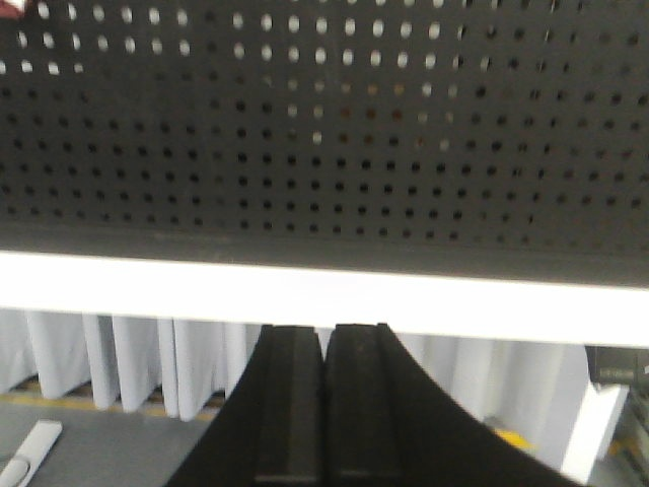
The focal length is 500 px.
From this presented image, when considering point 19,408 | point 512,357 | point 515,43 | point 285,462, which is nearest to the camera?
point 285,462

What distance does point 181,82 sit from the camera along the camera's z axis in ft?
0.998

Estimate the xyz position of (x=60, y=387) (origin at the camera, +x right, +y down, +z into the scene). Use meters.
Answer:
(-0.706, 0.428, 1.354)

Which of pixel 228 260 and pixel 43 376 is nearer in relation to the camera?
pixel 228 260

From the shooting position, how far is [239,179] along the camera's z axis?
1.081ft

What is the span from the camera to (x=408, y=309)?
0.347 meters

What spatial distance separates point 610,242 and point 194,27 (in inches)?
11.80

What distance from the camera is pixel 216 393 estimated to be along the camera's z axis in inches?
54.35

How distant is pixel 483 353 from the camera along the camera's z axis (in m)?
1.197

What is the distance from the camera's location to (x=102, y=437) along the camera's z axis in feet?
4.206

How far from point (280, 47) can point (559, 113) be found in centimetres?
17.1

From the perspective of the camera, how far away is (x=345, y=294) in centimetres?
35.1

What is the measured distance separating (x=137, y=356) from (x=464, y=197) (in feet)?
3.774

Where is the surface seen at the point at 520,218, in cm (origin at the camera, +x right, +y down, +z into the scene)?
(13.0, -0.6, 33.5)

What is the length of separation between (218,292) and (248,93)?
137 millimetres

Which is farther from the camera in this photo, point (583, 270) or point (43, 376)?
point (43, 376)

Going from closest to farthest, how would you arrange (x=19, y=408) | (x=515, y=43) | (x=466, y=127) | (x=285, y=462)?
1. (x=285, y=462)
2. (x=515, y=43)
3. (x=466, y=127)
4. (x=19, y=408)

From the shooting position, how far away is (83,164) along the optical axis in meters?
0.329

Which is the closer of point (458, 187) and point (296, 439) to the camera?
point (296, 439)

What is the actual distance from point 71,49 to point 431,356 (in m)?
1.132

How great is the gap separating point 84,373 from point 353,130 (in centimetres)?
134.0

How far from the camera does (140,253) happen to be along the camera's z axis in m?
0.357

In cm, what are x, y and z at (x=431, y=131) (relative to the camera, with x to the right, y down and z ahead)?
(6.6, -5.9, 31.2)
